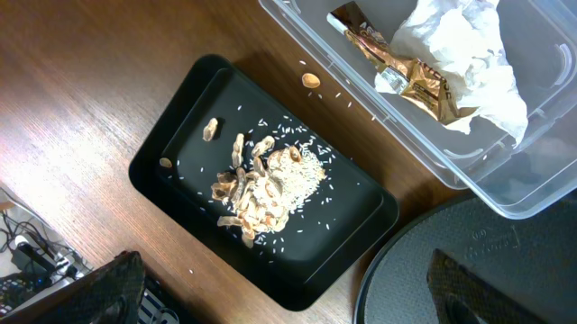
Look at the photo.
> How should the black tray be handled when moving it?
Keep it level to avoid spilling.
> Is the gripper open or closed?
It looks open.
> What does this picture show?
A black tray holding small pale scraps and grains sits on a brown wooden surface, beside a clear plastic bin containing a gold-brown wrapper and crumpled white paper.
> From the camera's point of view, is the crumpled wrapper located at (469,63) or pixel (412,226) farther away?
Pixel (412,226).
